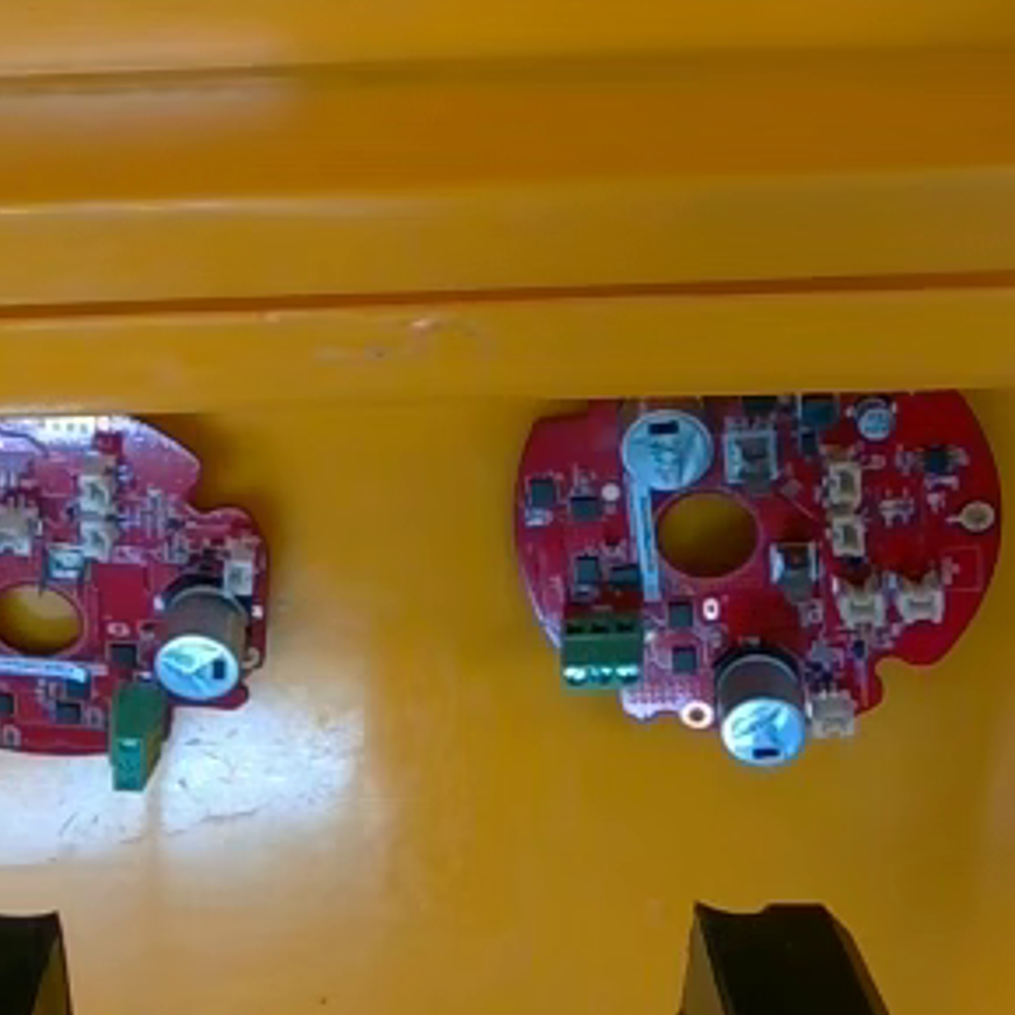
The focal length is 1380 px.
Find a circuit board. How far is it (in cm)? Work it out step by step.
Pixel: (838, 537)
Edges: (523, 565), (992, 565)
Size in pixels = 992 - 523 = 469 px
Real size ≈ 8.9 cm
Depth = focal length × real size / size in pixels = 1380 × 8.9 / 469 = 26.2 cm
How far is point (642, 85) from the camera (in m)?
0.230
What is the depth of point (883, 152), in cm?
19.0
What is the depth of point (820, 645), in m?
0.270
